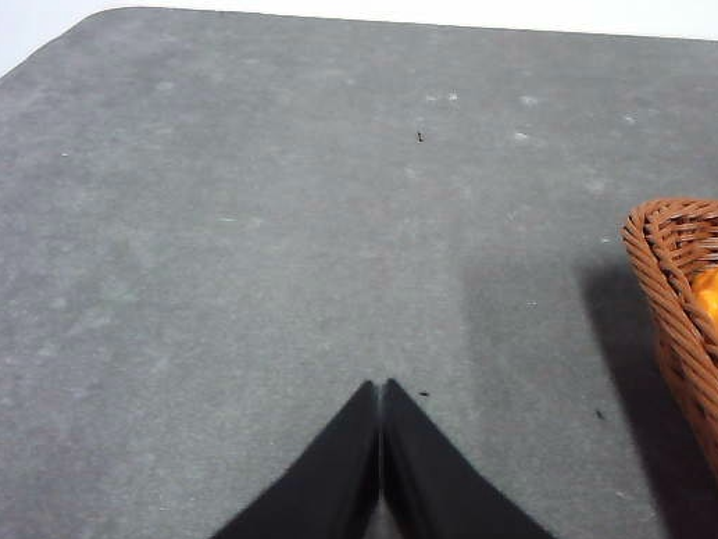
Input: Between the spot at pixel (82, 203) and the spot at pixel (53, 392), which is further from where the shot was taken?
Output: the spot at pixel (82, 203)
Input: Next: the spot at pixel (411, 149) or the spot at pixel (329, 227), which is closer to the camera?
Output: the spot at pixel (329, 227)
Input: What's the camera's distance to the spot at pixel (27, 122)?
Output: 18.7 inches
